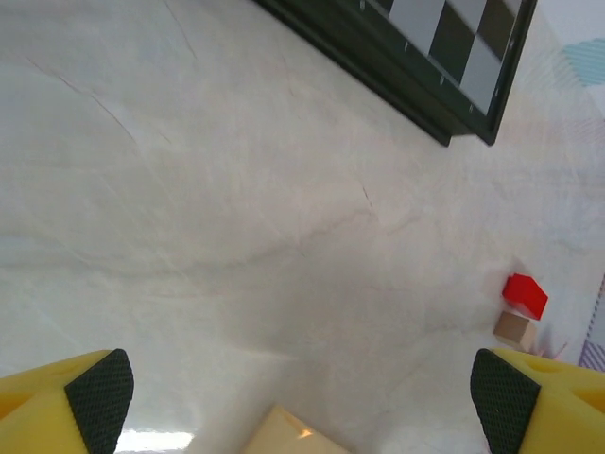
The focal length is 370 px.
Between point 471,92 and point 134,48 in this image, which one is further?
point 471,92

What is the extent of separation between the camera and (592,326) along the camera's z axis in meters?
0.672

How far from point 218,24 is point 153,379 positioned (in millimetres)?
196

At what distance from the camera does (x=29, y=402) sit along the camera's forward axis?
65 mm

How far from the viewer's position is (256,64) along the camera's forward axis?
21.1cm

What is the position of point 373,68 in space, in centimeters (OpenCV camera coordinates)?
(5.0, -10.4, 24.1)

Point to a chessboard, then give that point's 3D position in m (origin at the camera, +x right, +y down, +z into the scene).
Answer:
(444, 57), at (0.097, -0.112, 0.241)

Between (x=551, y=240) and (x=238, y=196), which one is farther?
(x=551, y=240)

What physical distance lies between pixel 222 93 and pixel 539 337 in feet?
1.739

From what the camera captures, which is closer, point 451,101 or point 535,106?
point 451,101

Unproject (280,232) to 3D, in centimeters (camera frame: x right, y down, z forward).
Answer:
(-1.1, 0.3, 23.7)

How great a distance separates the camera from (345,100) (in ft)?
0.825

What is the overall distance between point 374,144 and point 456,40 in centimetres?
8.5

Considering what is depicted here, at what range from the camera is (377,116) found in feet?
0.888

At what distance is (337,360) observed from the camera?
28.5 cm

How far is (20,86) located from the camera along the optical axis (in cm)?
15.3

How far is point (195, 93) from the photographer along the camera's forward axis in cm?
19.4

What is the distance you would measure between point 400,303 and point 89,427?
0.276 m
